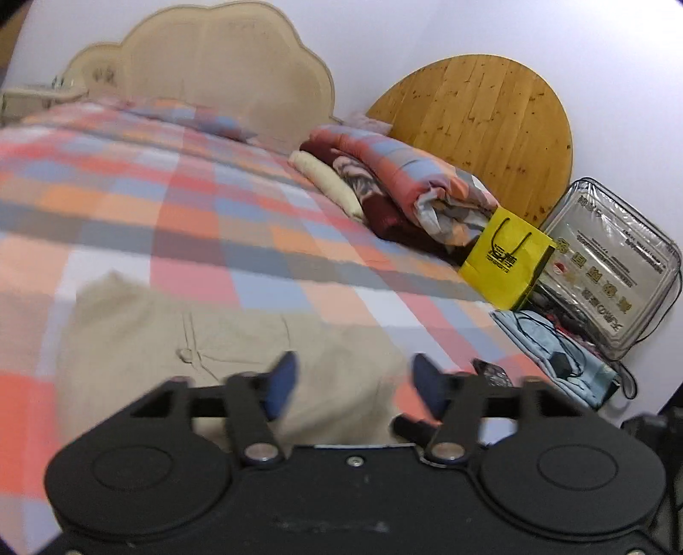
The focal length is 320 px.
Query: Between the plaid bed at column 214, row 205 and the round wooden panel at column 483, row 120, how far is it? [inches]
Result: 48.3in.
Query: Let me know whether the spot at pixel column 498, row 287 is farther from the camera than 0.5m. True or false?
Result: True.
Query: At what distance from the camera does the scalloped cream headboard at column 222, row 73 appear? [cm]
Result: 133.4cm.
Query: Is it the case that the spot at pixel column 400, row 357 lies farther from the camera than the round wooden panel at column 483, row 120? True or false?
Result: False.
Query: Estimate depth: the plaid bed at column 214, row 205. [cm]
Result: 52.6cm.
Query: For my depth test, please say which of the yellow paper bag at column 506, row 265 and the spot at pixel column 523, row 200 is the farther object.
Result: The spot at pixel column 523, row 200.
